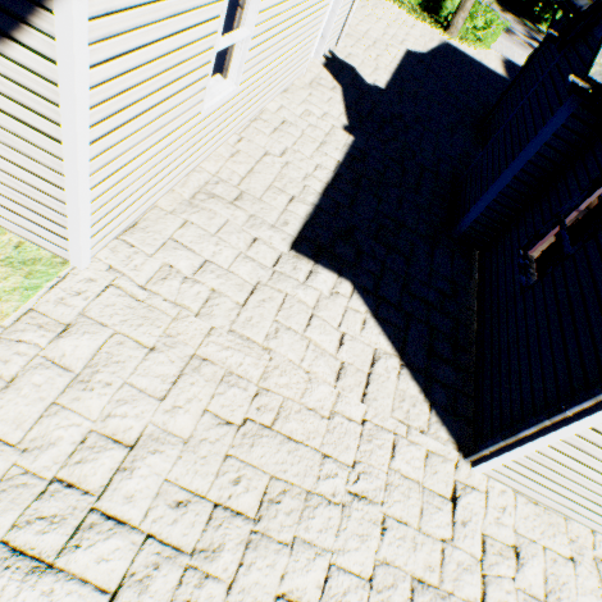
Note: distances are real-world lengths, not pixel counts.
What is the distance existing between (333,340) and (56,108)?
3.53 m

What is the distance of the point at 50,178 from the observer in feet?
12.0

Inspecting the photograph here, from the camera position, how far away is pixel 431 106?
1065cm

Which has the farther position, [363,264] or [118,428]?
[363,264]

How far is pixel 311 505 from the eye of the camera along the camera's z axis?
3.95 metres

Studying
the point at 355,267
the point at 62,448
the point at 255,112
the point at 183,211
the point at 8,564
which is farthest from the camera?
the point at 255,112

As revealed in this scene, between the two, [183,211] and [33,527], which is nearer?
[33,527]

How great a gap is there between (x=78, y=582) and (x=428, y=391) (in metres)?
3.78

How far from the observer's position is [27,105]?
317 cm

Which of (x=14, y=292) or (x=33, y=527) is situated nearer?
(x=33, y=527)

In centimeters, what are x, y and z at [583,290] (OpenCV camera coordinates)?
(307, -12, 420)

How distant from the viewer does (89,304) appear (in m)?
4.30

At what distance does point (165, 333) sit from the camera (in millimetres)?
4399

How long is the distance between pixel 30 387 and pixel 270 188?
3.96 meters

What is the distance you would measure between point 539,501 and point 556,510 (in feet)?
0.79

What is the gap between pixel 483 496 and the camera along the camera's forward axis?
4.59 m

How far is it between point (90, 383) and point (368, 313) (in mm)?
3261

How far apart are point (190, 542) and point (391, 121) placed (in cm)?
891

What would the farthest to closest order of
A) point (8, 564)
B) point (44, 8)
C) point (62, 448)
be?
point (62, 448) > point (8, 564) > point (44, 8)

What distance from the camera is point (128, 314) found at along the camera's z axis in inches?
172

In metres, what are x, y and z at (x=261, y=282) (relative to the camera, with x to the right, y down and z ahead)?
(-0.47, -0.25, 5.20)

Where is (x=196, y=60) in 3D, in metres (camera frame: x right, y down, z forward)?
(-1.09, -2.54, 4.22)

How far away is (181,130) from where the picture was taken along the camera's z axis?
481 centimetres
